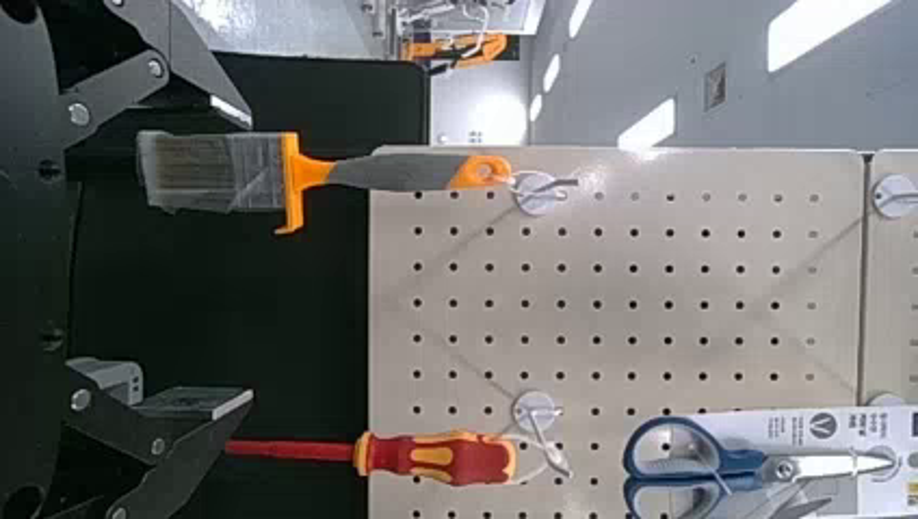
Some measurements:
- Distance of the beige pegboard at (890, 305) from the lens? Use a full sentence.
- The distance from the camera to the beige pegboard at (890, 305) is 37.9 cm.
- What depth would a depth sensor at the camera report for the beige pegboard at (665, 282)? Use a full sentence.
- Relative to the camera, the beige pegboard at (665, 282) sits at a depth of 37.9 cm.
